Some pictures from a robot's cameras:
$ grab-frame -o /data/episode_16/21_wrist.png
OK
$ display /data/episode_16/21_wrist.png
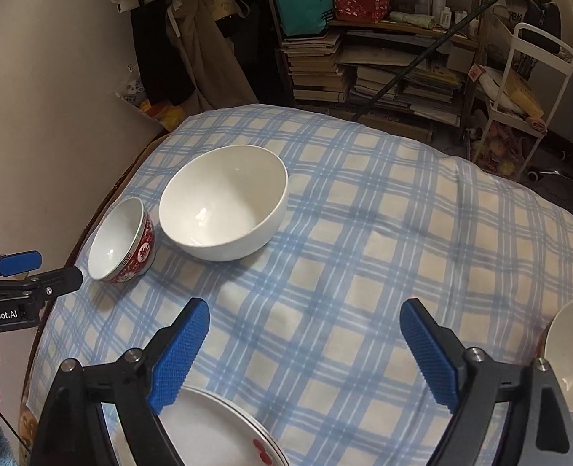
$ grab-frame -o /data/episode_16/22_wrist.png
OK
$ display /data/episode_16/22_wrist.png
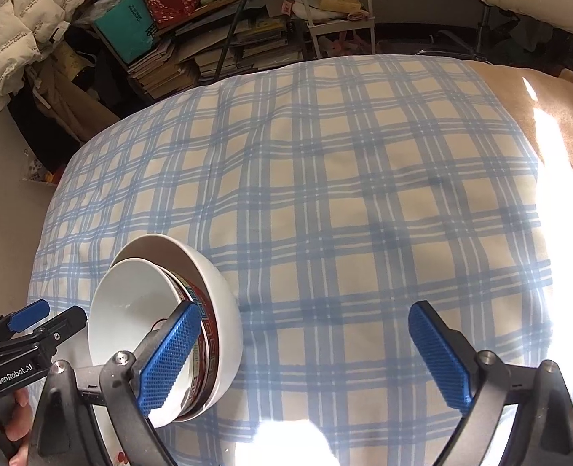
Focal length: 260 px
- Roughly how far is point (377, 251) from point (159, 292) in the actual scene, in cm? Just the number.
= 15.7
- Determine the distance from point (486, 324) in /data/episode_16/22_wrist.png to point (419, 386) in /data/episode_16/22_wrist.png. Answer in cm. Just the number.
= 6.4
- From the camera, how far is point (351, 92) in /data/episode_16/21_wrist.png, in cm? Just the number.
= 82.0
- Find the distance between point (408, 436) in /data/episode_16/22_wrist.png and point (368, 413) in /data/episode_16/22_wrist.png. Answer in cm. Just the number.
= 3.7
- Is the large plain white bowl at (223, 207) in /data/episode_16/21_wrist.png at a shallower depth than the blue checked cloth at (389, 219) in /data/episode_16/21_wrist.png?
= no
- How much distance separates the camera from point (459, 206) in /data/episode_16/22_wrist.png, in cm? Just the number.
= 16.6
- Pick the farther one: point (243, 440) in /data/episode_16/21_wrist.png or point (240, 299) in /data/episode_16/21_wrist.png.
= point (240, 299) in /data/episode_16/21_wrist.png
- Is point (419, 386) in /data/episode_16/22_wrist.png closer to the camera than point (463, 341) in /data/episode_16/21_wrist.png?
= yes
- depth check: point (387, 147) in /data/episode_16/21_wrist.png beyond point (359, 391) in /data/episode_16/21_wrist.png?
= yes
